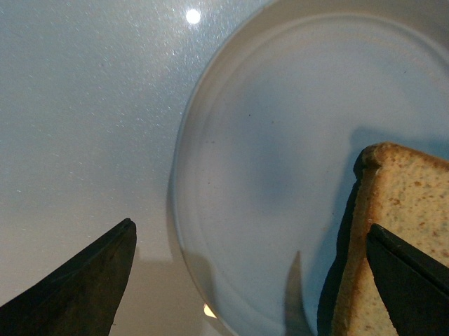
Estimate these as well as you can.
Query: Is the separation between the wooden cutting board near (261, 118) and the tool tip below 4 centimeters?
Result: No wooden cutting board in view
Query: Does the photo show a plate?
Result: Yes
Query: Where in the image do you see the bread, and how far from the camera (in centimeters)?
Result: (400, 203), 13.2 centimeters
